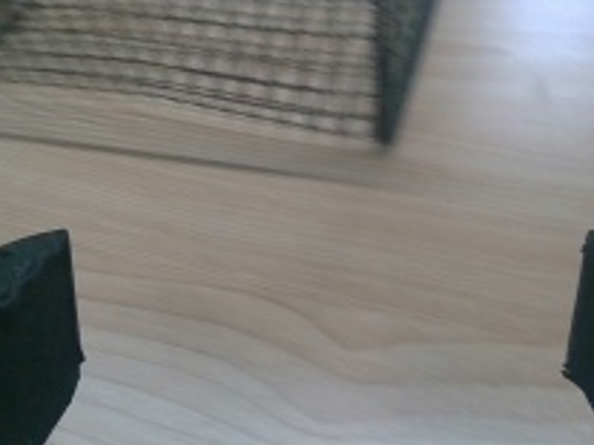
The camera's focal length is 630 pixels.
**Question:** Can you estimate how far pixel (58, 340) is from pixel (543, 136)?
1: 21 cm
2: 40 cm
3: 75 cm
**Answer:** 1: 21 cm

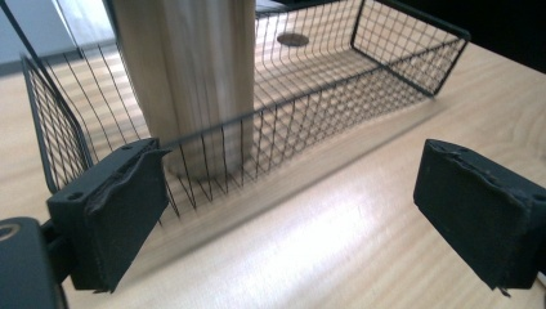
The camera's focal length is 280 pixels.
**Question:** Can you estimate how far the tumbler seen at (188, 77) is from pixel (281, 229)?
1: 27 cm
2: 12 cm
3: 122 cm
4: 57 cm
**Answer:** 2: 12 cm

